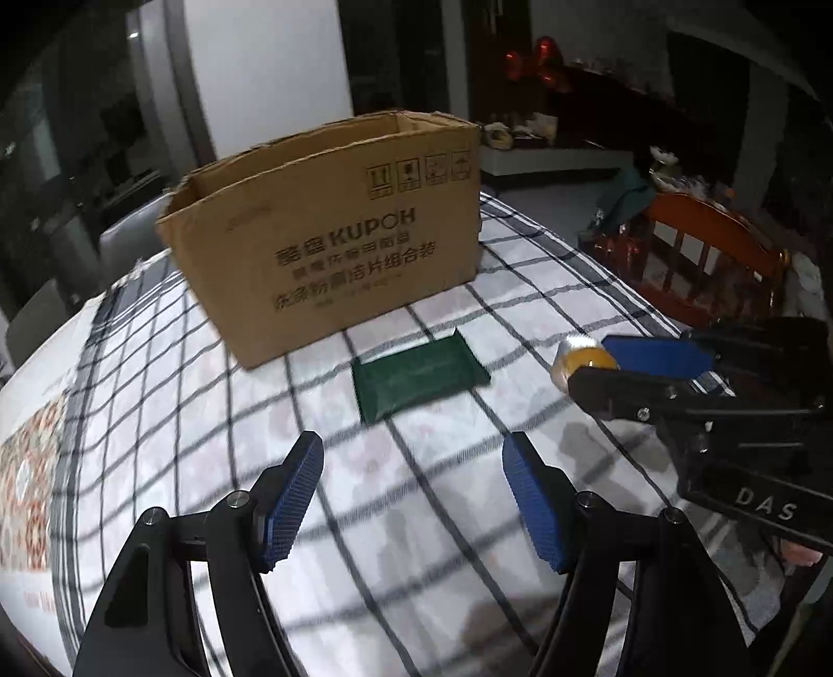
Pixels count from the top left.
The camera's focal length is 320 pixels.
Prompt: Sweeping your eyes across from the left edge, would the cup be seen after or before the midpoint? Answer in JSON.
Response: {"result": "after"}

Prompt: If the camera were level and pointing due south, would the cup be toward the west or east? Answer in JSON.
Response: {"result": "west"}

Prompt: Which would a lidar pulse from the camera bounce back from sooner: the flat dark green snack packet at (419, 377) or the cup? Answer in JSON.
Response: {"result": "the cup"}

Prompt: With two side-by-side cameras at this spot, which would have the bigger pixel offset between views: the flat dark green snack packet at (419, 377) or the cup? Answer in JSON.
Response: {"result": "the cup"}

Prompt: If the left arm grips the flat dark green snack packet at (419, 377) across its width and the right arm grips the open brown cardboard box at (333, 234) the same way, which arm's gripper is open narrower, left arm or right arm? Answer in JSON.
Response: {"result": "left arm"}

